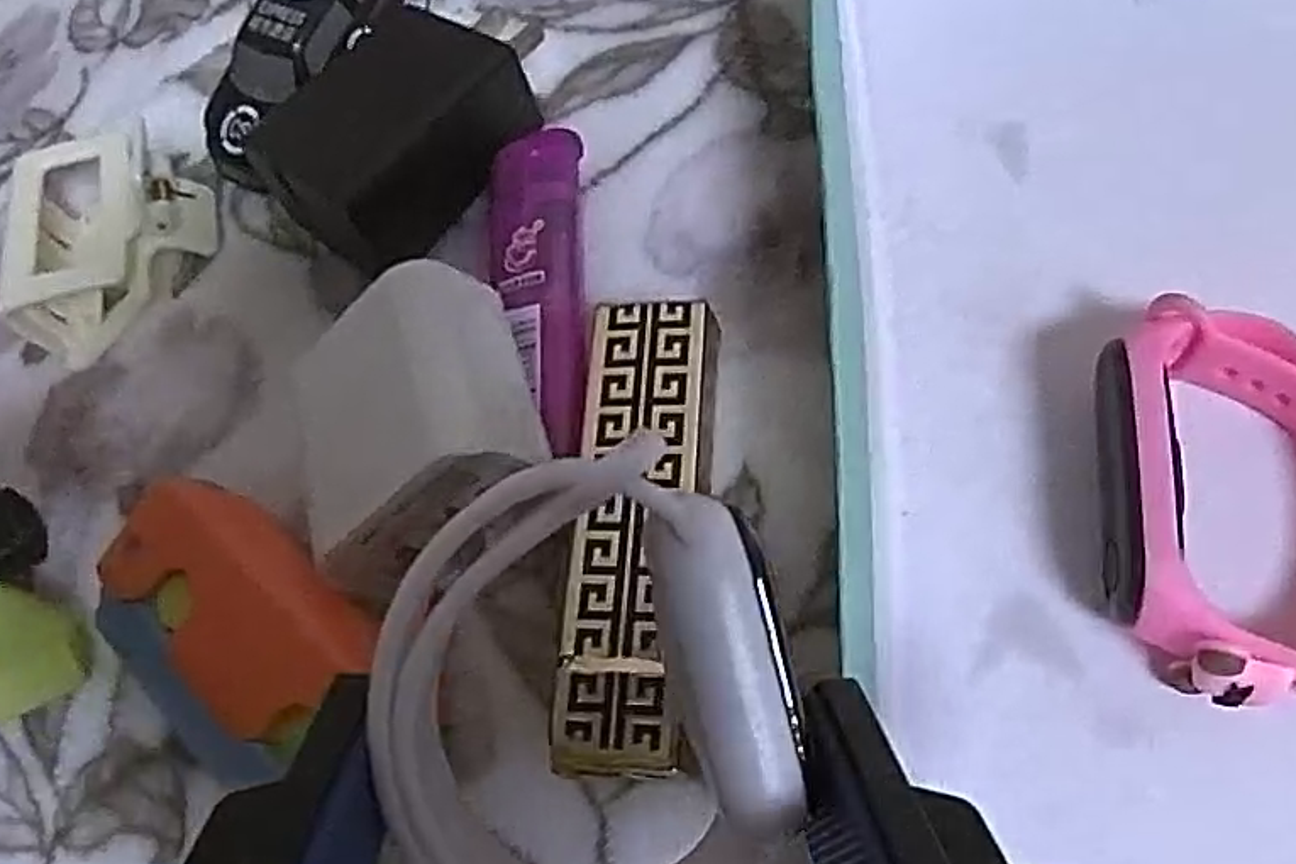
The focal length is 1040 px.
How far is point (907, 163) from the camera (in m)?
0.19
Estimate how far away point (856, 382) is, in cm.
15.4
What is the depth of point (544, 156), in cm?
20.8
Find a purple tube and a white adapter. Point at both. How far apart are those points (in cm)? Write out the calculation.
Purple tube: at (542, 268), depth ~ 19.7 cm
White adapter: at (417, 400), depth ~ 16.1 cm
Difference in the image plane ~ 3.2 cm
Depth difference = 19.7 - 16.1 = 3.6 cm
Total distance = sqrt(difference in the image plane**2 + depth difference**2) = sqrt(3.2**2 + 3.6**2) = 4.8 cm
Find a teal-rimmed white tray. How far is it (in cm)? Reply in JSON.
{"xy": [852, 283], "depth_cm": 16.2}
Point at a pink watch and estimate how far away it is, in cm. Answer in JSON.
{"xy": [1266, 509], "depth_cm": 14.7}
